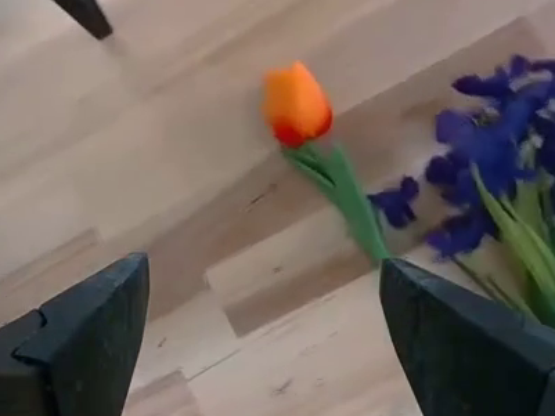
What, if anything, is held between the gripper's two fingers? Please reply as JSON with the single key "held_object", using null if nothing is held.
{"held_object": null}
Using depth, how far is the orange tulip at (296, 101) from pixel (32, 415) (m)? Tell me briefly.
Estimated: 0.201 m.
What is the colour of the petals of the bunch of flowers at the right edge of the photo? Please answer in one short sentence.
The petals are a deep bluish purple.
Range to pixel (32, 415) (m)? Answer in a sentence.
It's roughly 0.058 m from the lens.
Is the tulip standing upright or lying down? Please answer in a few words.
Lying down on the wooden surface
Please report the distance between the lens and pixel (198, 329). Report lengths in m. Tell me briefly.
Somewhere near 0.264 m.
